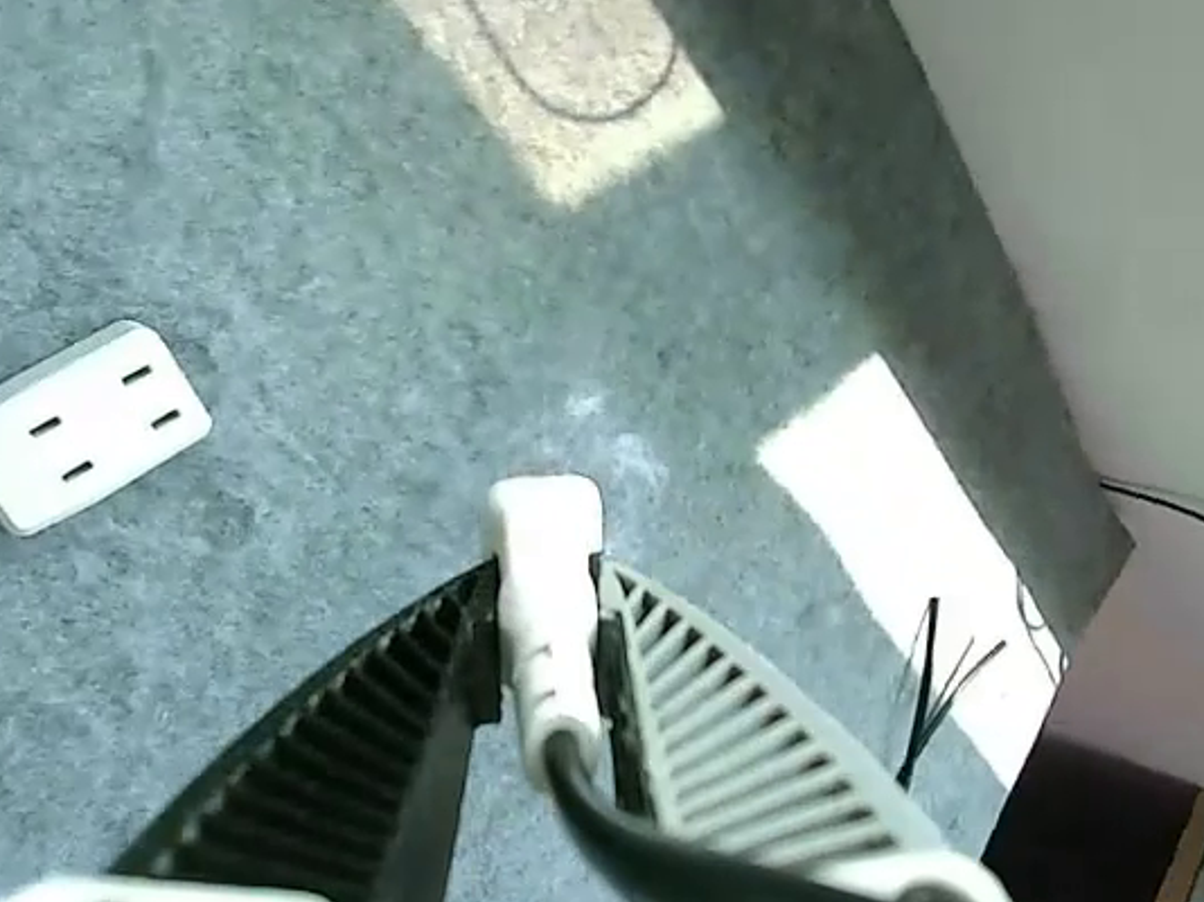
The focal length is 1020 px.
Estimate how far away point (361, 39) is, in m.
0.273
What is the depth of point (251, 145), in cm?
25.7
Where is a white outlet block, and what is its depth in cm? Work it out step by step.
Pixel: (75, 427)
Edges: (20, 374), (97, 502)
Apparent size = sqrt((97 - 20)**2 + (502 - 374)**2) = 149 px
Actual size ~ 3.2 cm
Distance from the camera = focal length * actual size / apparent size = 1020 * 3.2 / 149 = 21.9 cm
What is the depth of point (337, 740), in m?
0.096
